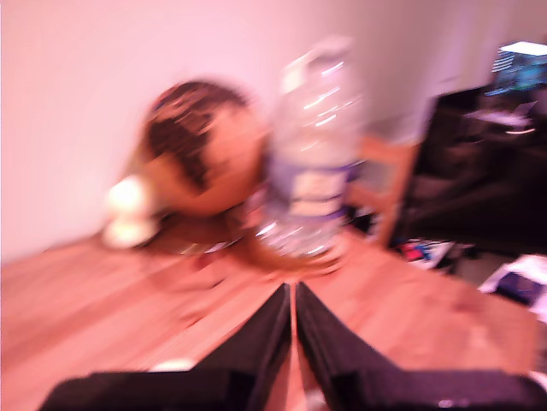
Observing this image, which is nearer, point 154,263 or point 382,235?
point 154,263

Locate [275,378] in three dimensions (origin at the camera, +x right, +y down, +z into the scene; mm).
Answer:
(-2, 41, 95)

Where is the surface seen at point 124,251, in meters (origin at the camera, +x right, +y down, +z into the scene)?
(-0.284, 0.068, 0.693)

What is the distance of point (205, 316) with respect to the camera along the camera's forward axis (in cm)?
56.9

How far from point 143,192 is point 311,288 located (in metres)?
0.340

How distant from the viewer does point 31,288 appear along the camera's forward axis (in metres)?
0.575

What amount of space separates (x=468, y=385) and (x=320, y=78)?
22.66 inches

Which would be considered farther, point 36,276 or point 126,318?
point 36,276

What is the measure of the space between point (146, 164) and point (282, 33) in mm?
444

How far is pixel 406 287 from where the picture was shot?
2.301ft

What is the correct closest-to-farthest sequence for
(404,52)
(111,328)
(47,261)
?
(111,328) < (47,261) < (404,52)

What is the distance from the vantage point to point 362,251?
80.5cm

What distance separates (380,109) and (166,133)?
954 millimetres

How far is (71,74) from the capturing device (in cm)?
59.0

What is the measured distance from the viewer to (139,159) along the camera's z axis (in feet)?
2.213

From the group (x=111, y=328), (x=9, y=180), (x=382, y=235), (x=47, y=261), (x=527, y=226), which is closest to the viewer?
(x=527, y=226)

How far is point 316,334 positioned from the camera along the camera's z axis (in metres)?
0.094

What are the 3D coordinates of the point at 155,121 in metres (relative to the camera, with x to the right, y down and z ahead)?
(-0.210, -0.151, 0.635)

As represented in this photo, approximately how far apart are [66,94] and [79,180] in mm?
146

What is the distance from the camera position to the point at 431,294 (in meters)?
0.691

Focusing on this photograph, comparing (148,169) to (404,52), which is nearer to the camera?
(148,169)

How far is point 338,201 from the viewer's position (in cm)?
66.8

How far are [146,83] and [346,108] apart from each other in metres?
0.355
